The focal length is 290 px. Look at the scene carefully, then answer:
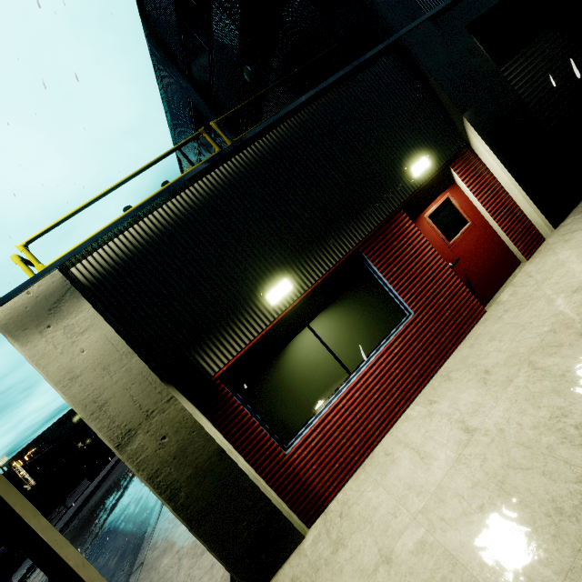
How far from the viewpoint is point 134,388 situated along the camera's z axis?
3756 millimetres

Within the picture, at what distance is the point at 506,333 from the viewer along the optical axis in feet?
14.6

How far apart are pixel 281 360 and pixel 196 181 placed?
307 centimetres

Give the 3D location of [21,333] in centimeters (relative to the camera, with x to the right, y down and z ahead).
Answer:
(-330, 52, 356)

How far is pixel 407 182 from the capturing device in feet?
17.8

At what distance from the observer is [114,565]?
873cm

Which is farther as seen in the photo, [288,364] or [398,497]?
[288,364]

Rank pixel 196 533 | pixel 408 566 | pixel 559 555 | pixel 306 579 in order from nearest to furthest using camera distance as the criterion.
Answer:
1. pixel 559 555
2. pixel 408 566
3. pixel 306 579
4. pixel 196 533

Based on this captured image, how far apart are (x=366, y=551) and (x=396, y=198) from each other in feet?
16.9

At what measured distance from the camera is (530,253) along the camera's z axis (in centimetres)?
589

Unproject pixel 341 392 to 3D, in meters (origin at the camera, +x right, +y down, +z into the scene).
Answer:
(0.80, 1.61, 4.63)

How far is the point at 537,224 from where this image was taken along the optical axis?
5.95 meters

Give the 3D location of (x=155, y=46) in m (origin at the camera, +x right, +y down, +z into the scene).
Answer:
(-5.99, -10.82, 12.90)

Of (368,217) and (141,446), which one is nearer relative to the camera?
(141,446)

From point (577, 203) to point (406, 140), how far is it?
396 cm

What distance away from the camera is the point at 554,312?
4094 mm

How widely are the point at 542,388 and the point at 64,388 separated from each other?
5.65 m

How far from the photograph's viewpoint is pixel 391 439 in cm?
434

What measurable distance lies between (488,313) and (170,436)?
17.9ft

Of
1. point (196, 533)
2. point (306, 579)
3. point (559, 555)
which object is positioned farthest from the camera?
point (196, 533)

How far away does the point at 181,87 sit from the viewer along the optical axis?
13711 mm

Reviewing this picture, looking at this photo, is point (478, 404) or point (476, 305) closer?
point (478, 404)

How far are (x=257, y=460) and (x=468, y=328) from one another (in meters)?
4.26
